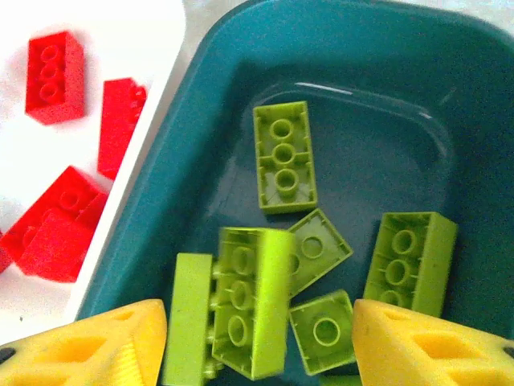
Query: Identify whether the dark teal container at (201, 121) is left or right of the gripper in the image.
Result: Left.
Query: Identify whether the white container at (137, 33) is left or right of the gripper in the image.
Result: Left.
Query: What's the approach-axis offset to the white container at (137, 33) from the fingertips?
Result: ~18.5 cm.
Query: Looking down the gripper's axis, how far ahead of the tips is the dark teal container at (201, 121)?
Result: ~10.7 cm.
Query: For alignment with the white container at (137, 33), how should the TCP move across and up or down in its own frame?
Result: Left: 8.5 cm, up: 8.0 cm.
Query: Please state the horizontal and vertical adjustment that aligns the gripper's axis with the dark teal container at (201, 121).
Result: Left: 3.1 cm, up: 3.4 cm.
